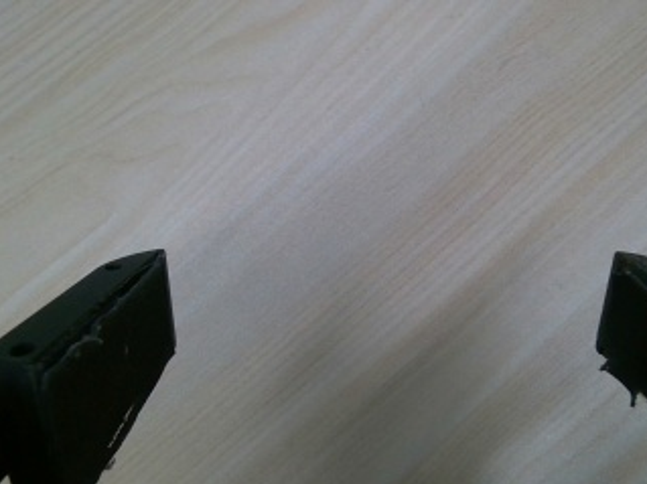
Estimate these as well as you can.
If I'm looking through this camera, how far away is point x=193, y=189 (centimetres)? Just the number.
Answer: 15.4
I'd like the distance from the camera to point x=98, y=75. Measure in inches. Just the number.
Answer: 6.7
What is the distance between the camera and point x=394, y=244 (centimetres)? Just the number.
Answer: 14.0
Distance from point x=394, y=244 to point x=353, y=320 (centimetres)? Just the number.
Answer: 2.8
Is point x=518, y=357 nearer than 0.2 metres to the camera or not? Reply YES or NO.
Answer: YES.
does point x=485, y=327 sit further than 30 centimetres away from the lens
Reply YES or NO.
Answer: NO.
